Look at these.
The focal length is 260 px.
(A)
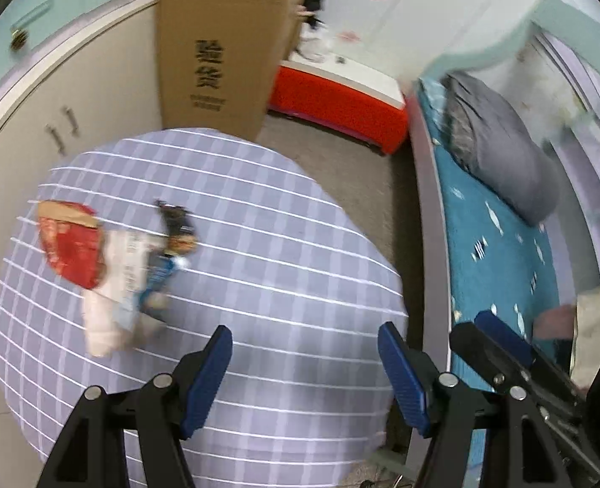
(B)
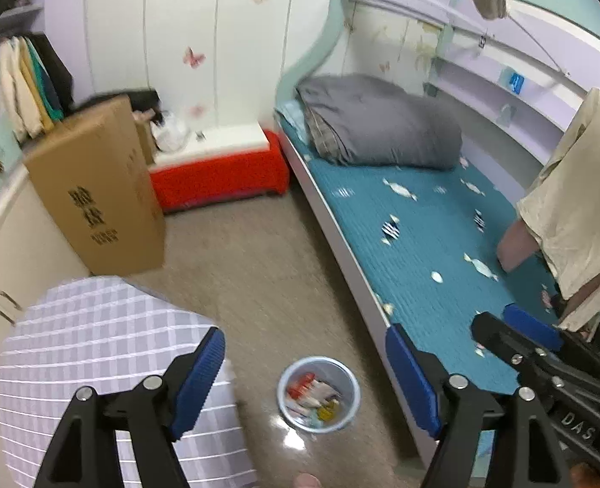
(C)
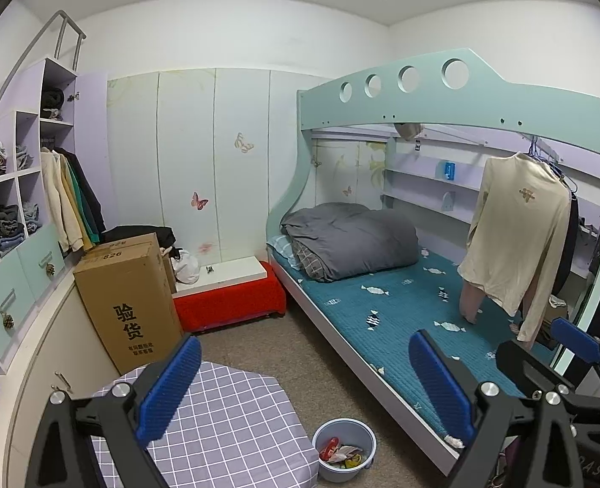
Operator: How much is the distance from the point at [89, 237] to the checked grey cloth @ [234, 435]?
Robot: approximately 126.9 centimeters
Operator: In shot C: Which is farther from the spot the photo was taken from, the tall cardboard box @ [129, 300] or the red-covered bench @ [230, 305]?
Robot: the red-covered bench
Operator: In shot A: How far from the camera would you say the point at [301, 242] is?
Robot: approximately 31.9 centimeters
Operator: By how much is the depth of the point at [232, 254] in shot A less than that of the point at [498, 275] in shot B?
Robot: 52.6 centimeters
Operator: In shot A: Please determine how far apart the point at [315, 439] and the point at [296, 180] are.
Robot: approximately 33.0 centimeters
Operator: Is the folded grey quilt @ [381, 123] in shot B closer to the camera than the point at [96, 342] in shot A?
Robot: no
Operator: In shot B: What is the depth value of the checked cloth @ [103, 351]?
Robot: approximately 30.5 centimeters
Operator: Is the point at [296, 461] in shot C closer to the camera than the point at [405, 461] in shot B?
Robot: yes
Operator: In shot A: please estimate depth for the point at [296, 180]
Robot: approximately 35.4 centimeters
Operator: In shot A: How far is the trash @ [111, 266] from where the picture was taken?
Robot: approximately 22.9 centimeters
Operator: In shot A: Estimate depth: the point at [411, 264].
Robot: approximately 124.0 centimeters
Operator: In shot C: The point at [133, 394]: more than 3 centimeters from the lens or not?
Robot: yes
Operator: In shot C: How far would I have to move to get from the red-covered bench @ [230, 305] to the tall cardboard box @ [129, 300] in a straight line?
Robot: approximately 75.1 centimeters
